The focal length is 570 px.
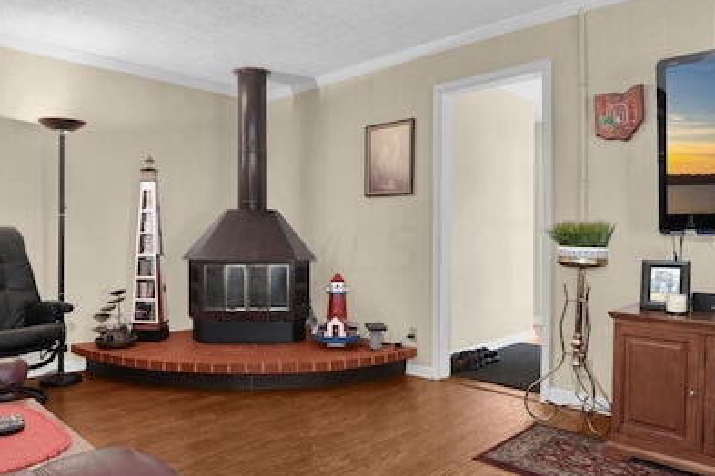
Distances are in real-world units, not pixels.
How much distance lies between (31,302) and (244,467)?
1.90 meters

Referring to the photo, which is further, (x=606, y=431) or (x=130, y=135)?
(x=130, y=135)

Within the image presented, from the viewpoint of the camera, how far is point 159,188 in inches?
180

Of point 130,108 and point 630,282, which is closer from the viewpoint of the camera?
point 630,282

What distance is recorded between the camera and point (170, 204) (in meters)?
4.75

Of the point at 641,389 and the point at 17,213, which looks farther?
the point at 17,213

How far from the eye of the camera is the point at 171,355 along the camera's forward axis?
3.79 meters

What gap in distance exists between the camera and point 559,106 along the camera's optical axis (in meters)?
3.60

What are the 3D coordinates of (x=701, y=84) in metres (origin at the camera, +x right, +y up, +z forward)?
(1.68, 0.76, 3.01)

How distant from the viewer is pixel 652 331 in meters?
2.66

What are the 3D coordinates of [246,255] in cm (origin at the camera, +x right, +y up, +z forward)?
(-84, -13, 416)

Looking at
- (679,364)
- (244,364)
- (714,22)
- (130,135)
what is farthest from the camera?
(130,135)

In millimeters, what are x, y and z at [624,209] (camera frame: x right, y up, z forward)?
(1470, 154, 3325)

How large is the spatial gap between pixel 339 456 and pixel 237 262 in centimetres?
195

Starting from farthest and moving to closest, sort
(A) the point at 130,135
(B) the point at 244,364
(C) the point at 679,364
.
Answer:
1. (A) the point at 130,135
2. (B) the point at 244,364
3. (C) the point at 679,364

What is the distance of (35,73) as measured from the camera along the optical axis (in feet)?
12.8

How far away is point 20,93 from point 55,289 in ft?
4.72

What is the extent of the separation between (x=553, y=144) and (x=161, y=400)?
289 centimetres

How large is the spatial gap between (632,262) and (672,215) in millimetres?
331

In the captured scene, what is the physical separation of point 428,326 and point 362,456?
1.70 m

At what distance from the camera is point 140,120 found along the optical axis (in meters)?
4.52

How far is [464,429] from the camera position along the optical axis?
3.07m

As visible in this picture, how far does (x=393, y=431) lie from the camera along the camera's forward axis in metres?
2.98
